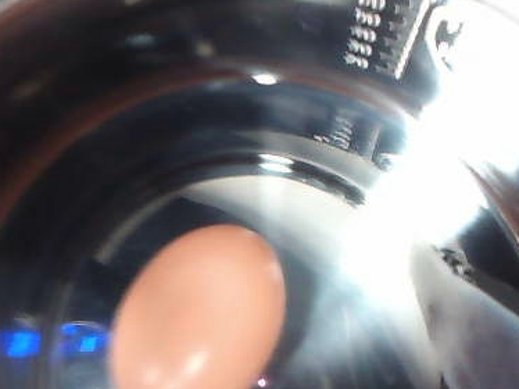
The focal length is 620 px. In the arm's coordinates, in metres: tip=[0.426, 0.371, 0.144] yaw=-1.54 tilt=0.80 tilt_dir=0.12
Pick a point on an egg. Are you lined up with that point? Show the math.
Egg: pixel (199, 325)
Where the gripper would land if it went straight down: (211, 287)
Error right in the picture ≈ -0.003 m
Error up in the picture ≈ -0.010 m
Picture right, in the arm's axes = (cos(yaw), sin(yaw)) = (cos(-1.54), sin(-1.54)) = (0.031, -1.000)
Picture up, in the arm's axes = (-sin(yaw), cos(yaw)) = (1.000, 0.031)
Move = error right × picture right + error up × picture up = -0.003 × (0.031, -1.000) + (-0.010) × (1.000, 0.031) = (-0.010, 0.003) m
Goal = tip + move = (0.426, 0.371) + (-0.010, 0.003) = (0.416, 0.374) m
Length of the move = √((-0.010)² + 0.003²) = 0.010 m
Lined up (within 0.02 m)? 0.010 < 0.02, so yes
